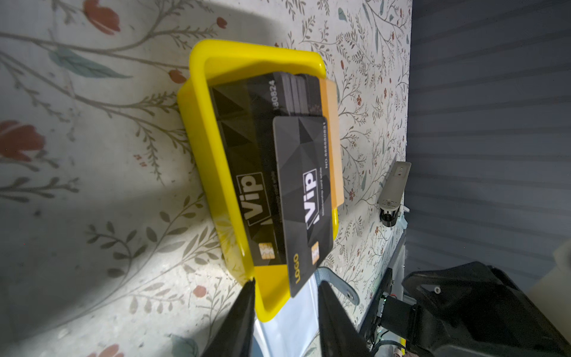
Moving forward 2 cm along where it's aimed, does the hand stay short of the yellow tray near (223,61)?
yes
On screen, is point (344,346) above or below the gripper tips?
below
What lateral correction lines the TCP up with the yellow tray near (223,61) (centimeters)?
left by 2.5
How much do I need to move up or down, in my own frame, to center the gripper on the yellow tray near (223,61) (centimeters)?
up by 9.1
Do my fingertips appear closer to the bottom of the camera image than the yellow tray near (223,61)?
yes
